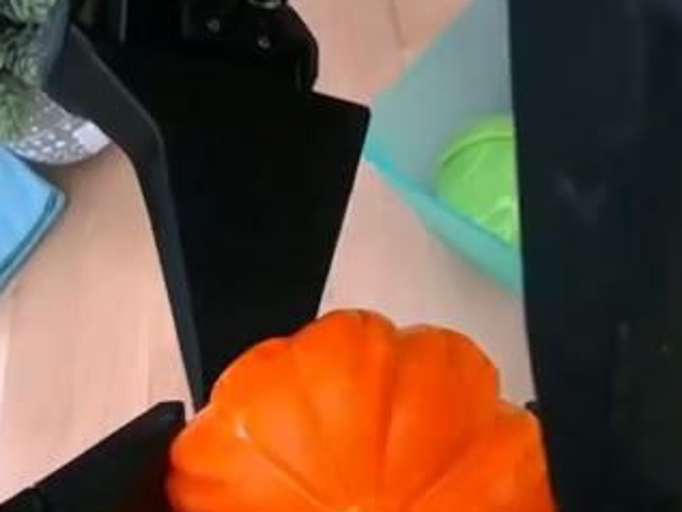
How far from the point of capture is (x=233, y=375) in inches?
3.03

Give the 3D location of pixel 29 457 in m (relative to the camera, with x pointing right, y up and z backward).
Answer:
(-0.152, -0.098, -0.322)

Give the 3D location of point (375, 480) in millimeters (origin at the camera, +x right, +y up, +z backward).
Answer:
(3, -22, -68)

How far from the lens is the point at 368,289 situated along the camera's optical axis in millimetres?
294

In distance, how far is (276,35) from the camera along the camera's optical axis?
127 millimetres

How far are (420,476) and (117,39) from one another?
0.087 metres

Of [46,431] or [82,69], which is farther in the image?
[46,431]

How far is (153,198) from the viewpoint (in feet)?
0.366

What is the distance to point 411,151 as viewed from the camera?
0.253m

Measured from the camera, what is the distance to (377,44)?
35.3cm

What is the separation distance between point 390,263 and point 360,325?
0.221 metres

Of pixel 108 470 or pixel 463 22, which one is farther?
pixel 463 22

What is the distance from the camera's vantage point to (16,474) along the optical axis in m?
0.321

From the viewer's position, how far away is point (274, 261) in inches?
4.42

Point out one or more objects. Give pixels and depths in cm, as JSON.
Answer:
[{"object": "orange toy pumpkin", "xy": [366, 502], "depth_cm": 6.7}]

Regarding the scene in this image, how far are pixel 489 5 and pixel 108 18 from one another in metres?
0.174

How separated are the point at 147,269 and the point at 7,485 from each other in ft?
0.410
